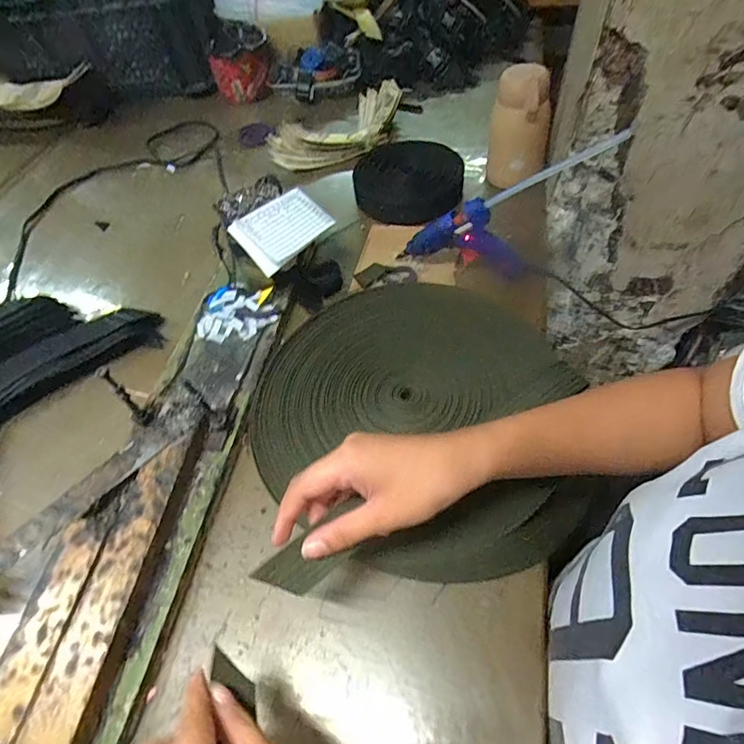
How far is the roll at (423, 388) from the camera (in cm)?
42.6
